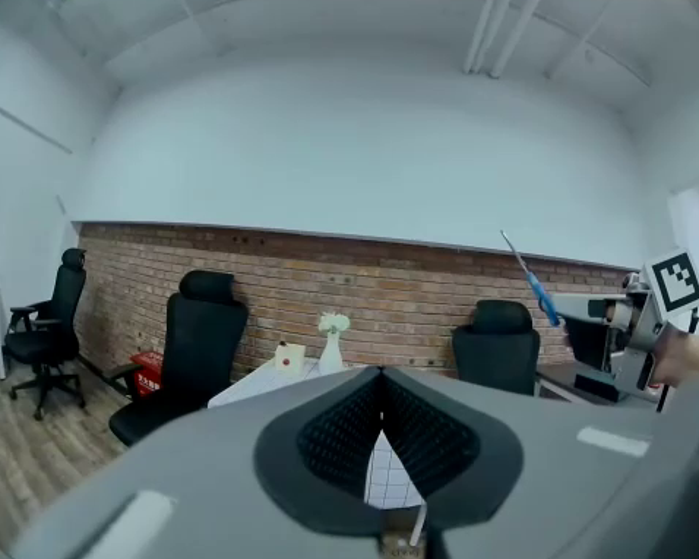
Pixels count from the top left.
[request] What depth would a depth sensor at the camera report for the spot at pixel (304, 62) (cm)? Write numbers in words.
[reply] One hundred twenty centimetres.
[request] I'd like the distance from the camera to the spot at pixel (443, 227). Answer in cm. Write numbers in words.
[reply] One hundred three centimetres.
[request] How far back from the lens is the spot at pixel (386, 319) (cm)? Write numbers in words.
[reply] One hundred seventeen centimetres.
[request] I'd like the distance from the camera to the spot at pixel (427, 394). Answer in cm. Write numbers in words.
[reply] Eight centimetres.
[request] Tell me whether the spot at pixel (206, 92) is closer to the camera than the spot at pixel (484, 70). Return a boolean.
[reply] False
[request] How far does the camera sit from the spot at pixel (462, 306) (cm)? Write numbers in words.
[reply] One hundred thirteen centimetres.
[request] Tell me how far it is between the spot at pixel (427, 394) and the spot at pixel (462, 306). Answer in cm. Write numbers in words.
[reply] One hundred twenty-one centimetres.
